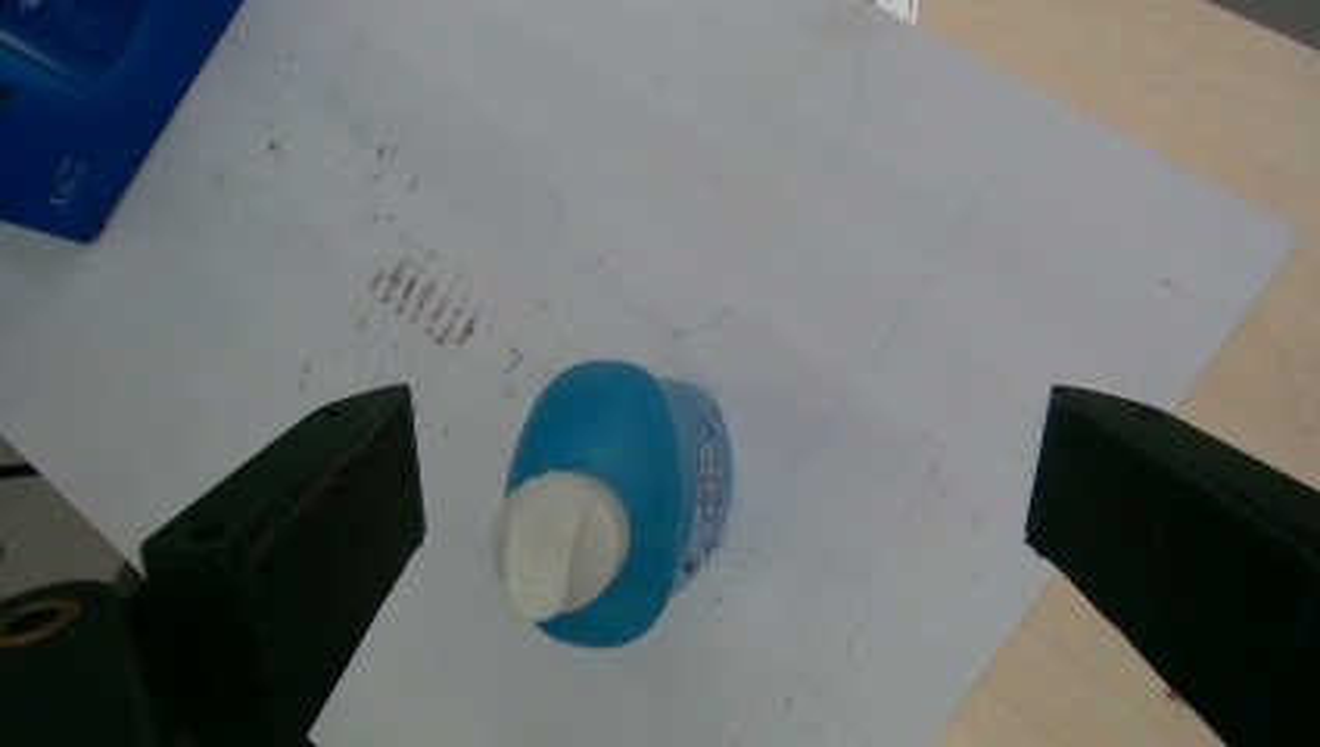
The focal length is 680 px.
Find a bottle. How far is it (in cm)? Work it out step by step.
Position in the image: (617, 490)
Edges: (569, 639), (655, 379)
Span in pixels = sqrt((655 - 569)^2 + (639 - 379)^2) = 274 px
True span: about 7.9 cm
Distance = focal length * true span / span in pixels = 680 * 7.9 / 274 = 19.6 cm
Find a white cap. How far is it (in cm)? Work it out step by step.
Position in the image: (561, 524)
Edges: (539, 476), (582, 606)
Span in pixels = sqrt((582 - 539)^2 + (606 - 476)^2) = 137 px
True span: about 3.3 cm
Distance = focal length * true span / span in pixels = 680 * 3.3 / 137 = 16.4 cm
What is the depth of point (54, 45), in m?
0.363
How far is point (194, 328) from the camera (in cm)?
41.8
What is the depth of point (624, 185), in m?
0.370
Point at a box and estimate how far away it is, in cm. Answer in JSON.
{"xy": [104, 57], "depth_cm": 38.5}
